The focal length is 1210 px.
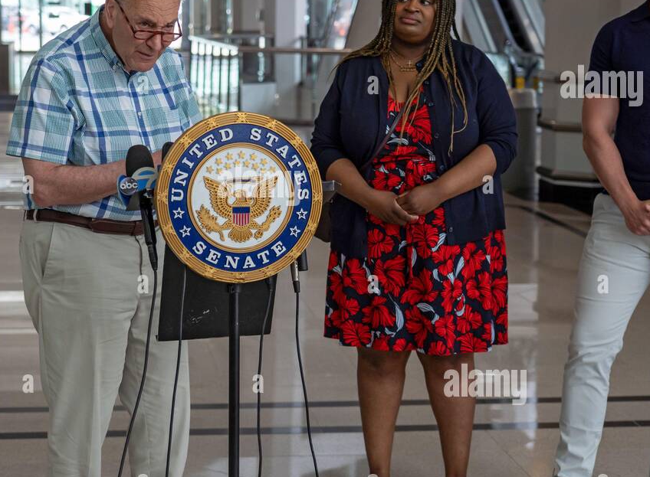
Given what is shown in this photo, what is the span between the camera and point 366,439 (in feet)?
10.4

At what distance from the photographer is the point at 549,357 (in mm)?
4840

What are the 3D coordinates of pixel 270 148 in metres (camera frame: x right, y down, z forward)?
(-0.09, -0.15, 2.04)

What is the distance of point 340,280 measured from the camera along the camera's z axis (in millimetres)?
3061

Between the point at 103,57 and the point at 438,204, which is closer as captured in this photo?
the point at 103,57

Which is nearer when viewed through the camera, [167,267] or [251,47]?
[167,267]

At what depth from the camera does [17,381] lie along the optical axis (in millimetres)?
4394

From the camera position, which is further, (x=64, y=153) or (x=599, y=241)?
(x=599, y=241)

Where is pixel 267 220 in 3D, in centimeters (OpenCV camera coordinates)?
(-10, -3, 204)

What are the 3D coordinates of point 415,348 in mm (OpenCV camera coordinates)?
(228, 278, 3062)

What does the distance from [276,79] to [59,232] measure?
12.0 metres

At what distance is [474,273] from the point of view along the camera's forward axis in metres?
3.03

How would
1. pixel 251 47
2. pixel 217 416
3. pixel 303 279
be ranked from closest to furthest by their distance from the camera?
pixel 217 416
pixel 303 279
pixel 251 47

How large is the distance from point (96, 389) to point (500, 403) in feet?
7.10

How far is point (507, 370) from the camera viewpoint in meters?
4.65

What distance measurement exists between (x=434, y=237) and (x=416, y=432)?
113 cm

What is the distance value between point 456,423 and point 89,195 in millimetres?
1297

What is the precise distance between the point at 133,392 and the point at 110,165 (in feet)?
1.73

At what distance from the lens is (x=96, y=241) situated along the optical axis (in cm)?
234

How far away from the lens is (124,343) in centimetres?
240

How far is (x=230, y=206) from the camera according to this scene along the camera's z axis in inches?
79.6

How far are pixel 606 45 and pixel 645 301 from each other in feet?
9.93

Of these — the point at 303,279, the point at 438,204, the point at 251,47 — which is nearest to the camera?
the point at 438,204
